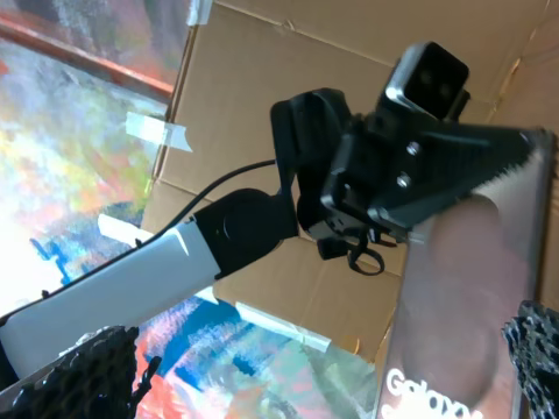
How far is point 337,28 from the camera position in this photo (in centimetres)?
70.1

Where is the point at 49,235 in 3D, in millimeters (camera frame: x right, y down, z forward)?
(-594, 68, 1022)

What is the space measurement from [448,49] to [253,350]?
2.575 feet

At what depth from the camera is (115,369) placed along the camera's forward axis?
0.087 m

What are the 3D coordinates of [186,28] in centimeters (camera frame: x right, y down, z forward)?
(-18.7, -37.0, 78.2)

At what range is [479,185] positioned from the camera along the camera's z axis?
176mm

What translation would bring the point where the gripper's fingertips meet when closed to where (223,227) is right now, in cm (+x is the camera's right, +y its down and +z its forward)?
(-5.0, -2.1, 19.8)

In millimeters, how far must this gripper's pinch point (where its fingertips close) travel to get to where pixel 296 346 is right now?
856

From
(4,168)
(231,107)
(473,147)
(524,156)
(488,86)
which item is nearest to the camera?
(524,156)

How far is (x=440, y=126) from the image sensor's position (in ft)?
0.668

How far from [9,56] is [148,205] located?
1.611ft

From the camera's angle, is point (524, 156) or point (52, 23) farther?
point (52, 23)

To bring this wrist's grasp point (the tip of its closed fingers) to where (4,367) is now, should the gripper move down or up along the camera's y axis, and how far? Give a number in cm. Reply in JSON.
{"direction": "down", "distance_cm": 7.8}

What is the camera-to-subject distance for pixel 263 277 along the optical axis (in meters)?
0.867

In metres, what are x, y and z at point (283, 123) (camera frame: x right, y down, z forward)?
(0.004, -0.072, 0.317)

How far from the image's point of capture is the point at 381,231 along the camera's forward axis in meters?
0.224

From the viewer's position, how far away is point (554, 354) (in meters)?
0.072

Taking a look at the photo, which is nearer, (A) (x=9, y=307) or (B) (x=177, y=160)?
(B) (x=177, y=160)

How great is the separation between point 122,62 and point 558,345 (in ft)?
3.165

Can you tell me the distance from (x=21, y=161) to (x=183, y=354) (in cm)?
63.8

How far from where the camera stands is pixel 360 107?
2.371 ft

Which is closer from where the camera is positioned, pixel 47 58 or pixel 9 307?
pixel 47 58

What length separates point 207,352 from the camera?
37.98 inches

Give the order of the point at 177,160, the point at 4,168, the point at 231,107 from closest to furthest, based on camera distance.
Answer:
the point at 231,107
the point at 177,160
the point at 4,168

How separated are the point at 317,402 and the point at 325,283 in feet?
1.026

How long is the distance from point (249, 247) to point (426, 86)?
17.0cm

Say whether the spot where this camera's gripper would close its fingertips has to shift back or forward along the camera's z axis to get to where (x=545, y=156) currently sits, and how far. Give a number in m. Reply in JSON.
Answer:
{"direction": "forward", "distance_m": 0.060}
